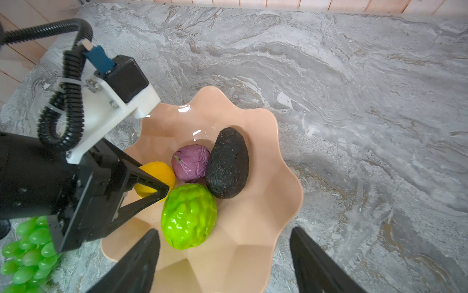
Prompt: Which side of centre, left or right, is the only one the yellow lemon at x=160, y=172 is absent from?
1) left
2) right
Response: 2

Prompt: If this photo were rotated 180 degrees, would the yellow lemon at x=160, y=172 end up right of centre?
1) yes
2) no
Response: 1

